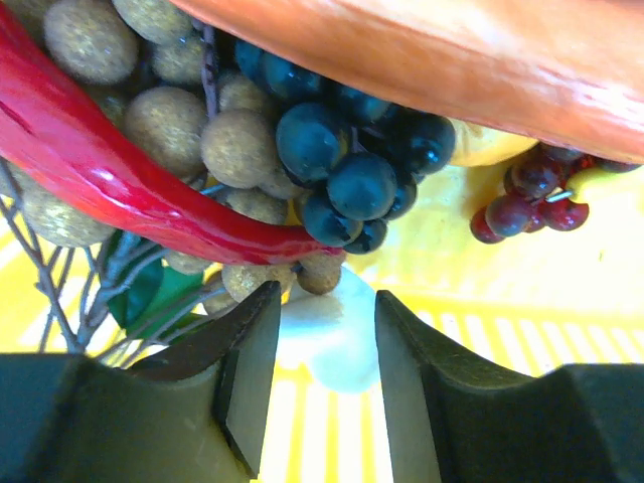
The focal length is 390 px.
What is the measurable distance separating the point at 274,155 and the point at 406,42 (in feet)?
0.17

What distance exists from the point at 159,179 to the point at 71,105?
26 millimetres

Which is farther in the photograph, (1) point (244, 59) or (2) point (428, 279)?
(2) point (428, 279)

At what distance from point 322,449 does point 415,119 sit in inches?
5.18

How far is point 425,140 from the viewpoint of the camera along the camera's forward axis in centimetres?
11.1

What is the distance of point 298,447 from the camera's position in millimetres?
160

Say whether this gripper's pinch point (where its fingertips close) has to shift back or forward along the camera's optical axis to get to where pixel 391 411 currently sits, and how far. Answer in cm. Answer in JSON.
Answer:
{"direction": "back", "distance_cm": 3.5}

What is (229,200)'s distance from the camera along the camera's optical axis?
0.13 metres

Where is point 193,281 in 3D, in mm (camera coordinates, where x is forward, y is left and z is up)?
(179, 61, -16)

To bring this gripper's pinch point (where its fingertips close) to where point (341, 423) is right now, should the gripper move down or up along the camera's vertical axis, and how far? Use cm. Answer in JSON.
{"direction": "down", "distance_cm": 5.8}

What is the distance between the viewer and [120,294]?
157mm

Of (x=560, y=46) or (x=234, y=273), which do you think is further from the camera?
(x=234, y=273)

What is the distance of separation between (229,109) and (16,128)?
5.2 cm

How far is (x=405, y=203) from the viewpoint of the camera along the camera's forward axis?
4.80 inches

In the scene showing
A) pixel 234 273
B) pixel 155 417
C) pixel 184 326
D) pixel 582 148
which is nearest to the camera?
pixel 155 417

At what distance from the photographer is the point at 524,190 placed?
0.16 meters

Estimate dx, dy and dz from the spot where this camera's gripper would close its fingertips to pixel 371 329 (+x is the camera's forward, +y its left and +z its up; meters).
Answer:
(0.015, -0.019, -0.017)

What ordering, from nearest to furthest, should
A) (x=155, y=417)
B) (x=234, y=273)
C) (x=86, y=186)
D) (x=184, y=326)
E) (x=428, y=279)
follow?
1. (x=155, y=417)
2. (x=86, y=186)
3. (x=234, y=273)
4. (x=184, y=326)
5. (x=428, y=279)

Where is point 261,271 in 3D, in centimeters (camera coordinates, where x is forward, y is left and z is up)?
(14.2, 2.4, -0.9)

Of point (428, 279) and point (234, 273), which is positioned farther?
point (428, 279)

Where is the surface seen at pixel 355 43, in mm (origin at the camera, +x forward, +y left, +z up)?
(70, -5, 36)

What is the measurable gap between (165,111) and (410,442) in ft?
0.35

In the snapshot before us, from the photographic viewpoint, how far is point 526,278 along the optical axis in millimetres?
228

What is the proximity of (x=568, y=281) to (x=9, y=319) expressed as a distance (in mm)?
287

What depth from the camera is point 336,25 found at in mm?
68

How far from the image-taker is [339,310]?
16.3cm

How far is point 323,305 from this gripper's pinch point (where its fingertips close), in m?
0.01
